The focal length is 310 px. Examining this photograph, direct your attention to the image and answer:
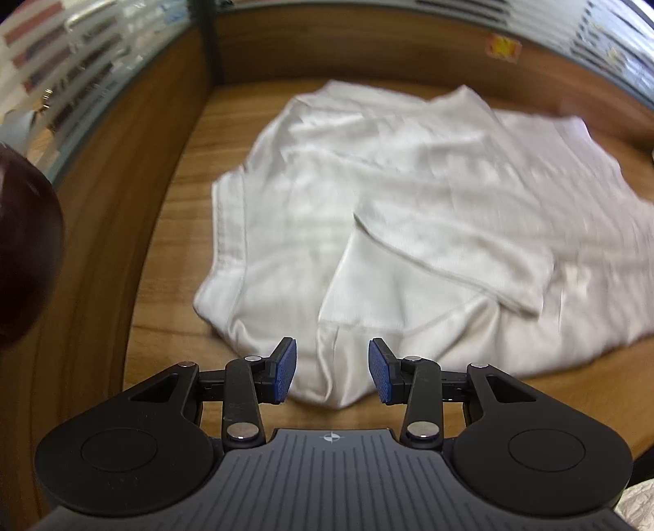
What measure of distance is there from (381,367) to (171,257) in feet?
0.759

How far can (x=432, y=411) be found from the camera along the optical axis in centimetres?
6.8

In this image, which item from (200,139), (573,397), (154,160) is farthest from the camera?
(200,139)

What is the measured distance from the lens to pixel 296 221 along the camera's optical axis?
27.1cm

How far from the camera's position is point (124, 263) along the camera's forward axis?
0.730ft

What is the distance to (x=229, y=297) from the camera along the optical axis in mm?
217

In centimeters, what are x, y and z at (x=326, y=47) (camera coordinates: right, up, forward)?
(-1.0, 34.2, 38.0)

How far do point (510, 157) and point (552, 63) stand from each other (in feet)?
0.926

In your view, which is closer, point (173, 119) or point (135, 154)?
point (135, 154)

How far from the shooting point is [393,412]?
0.203 metres

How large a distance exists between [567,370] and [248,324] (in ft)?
0.935

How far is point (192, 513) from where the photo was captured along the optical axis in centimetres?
3.4

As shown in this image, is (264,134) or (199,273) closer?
(199,273)

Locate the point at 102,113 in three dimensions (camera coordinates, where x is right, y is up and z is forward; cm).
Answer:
(-18.8, 12.8, 17.1)

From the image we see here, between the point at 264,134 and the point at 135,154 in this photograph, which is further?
the point at 264,134

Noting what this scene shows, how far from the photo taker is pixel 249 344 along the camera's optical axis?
206 millimetres

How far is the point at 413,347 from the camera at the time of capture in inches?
8.90

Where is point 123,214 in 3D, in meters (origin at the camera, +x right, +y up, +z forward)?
(-0.185, 0.049, 0.220)

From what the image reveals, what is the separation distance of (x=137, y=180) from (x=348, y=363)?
250mm

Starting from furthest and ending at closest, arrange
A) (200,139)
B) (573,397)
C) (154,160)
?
(200,139), (154,160), (573,397)

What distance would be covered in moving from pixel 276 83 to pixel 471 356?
0.457 meters

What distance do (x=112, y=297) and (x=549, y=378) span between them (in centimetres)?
38.2

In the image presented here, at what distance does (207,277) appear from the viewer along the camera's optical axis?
0.250 meters
